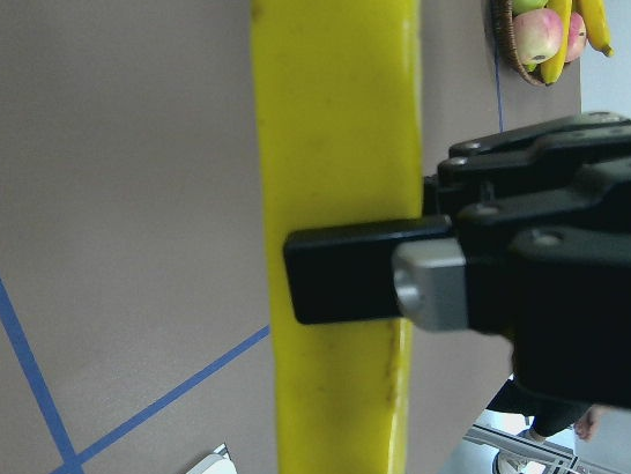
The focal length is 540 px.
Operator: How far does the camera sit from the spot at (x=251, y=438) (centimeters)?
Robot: 55.6
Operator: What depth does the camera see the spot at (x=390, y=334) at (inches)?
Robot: 5.2
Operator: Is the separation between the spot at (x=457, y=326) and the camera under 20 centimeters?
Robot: Yes
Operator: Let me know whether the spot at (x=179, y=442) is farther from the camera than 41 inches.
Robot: No
